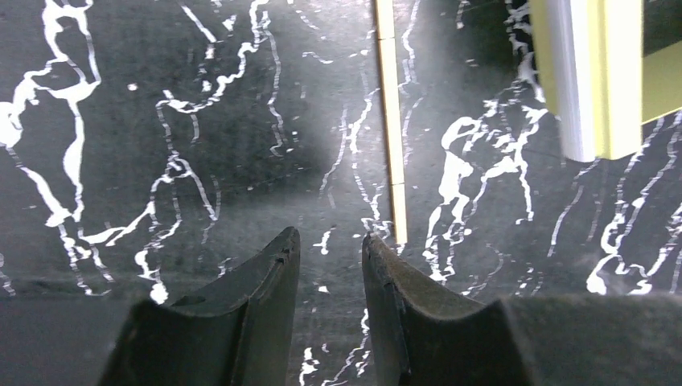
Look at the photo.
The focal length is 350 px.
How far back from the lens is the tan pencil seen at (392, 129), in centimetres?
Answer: 17.7 cm
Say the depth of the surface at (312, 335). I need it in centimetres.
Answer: 23.8 cm
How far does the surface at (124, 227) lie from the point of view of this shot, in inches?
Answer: 7.1 in
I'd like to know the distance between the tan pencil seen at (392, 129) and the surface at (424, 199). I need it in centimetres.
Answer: 5.0 cm
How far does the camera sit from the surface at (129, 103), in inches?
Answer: 6.1 in
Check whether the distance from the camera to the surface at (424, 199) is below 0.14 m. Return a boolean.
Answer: false
